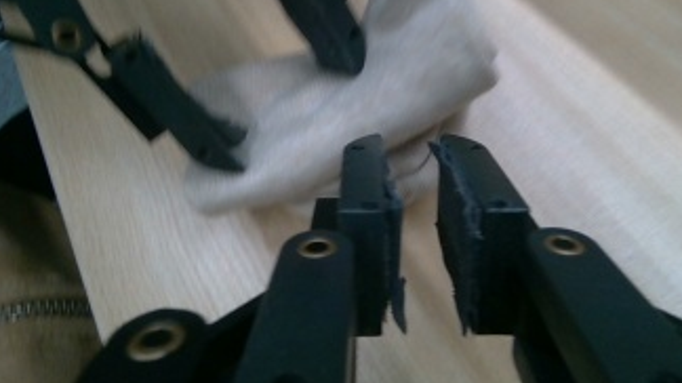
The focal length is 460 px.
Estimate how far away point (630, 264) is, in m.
0.122
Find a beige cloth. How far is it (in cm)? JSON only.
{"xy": [308, 110], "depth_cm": 12.2}
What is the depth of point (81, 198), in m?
0.155
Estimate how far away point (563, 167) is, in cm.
13.7
